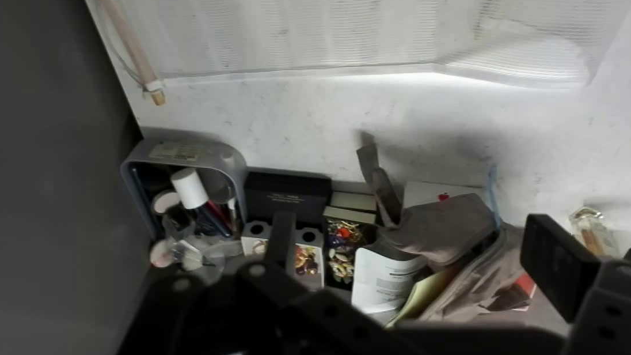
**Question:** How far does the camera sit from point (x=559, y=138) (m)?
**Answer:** 0.446 m from the camera.

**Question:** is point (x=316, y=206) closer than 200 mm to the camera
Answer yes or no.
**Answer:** No

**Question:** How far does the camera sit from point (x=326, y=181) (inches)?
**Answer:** Somewhere near 21.1 in.

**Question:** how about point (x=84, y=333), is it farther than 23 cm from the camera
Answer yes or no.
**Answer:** Yes

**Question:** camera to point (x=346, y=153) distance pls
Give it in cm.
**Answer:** Roughly 51.1 cm from the viewpoint.

